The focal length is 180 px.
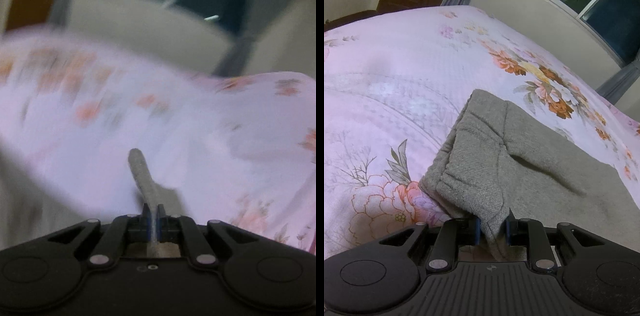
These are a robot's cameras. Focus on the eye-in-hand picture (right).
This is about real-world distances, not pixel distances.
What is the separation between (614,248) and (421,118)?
193 mm

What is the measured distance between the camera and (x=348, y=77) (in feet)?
0.519

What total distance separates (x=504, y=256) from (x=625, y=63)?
2.384 metres

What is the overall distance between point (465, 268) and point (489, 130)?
13.1 cm

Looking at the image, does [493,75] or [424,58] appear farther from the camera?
[493,75]

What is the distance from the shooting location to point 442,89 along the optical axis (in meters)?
0.226

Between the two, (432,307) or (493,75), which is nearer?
(432,307)

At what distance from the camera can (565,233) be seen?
0.265 feet

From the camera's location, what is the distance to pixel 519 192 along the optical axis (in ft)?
0.518

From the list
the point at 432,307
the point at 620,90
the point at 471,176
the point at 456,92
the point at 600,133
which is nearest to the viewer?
the point at 432,307

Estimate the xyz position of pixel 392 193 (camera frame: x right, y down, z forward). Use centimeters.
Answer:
(-7.1, 2.7, 13.1)

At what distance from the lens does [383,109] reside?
0.164 m

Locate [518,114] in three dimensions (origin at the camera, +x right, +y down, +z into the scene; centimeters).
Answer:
(4.2, -5.1, 20.7)

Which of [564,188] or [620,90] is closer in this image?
[564,188]

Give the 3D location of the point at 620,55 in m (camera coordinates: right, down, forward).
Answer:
(1.537, -1.202, 1.371)

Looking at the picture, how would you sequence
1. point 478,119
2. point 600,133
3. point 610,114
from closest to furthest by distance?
1. point 478,119
2. point 600,133
3. point 610,114

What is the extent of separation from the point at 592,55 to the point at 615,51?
0.333 m

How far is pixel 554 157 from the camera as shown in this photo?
0.639 ft

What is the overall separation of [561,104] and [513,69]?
0.494ft

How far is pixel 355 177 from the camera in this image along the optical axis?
0.120m

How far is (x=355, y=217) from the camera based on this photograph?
106mm

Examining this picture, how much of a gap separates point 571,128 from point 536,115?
0.377 feet

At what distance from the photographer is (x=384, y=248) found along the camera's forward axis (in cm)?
6.4
